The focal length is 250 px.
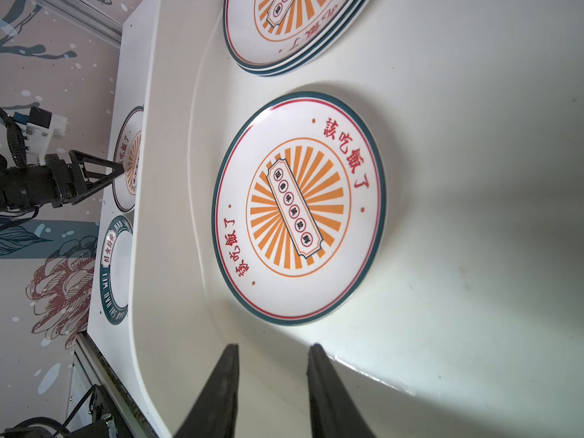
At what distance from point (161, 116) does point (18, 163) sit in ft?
0.99

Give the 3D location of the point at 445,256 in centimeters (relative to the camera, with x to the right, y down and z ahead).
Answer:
(8.8, 2.1, 15.1)

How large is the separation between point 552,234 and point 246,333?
22.3 centimetres

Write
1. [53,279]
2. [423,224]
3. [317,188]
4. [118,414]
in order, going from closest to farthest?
[423,224] → [317,188] → [118,414] → [53,279]

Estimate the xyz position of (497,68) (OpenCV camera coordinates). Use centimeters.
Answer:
(11.1, -7.7, 14.3)

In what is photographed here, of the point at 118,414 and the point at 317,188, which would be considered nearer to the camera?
the point at 317,188

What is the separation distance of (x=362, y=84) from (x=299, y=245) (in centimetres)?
12.4

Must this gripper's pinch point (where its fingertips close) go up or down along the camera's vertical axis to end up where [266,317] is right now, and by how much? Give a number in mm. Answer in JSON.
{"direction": "down", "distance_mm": 25}

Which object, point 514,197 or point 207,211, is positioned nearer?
point 514,197

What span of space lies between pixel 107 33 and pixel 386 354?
83.8 cm

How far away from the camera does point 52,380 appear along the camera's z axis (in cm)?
56.3

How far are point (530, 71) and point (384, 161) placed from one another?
0.08 metres

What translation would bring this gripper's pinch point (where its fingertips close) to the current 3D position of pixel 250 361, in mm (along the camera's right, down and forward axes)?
(-29, 70, 125)

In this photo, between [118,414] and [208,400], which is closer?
[208,400]

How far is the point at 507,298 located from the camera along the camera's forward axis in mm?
135

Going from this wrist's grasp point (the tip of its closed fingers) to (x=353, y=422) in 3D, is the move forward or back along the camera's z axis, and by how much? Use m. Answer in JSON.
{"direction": "back", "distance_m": 0.032}

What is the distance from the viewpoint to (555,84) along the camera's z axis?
0.423 ft

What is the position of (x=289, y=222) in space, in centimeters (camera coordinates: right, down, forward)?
(-0.3, 0.3, 21.1)

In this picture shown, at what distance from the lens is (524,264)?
0.13m

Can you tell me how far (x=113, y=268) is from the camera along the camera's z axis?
46.1cm

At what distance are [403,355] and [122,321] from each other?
43.1cm

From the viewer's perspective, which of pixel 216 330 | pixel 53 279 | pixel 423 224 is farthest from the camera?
pixel 53 279

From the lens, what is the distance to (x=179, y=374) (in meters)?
0.20

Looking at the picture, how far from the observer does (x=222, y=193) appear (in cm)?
25.6

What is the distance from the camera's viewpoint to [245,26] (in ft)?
0.80

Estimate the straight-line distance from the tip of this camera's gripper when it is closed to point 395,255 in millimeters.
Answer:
107

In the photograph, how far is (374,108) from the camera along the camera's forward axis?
0.594 feet
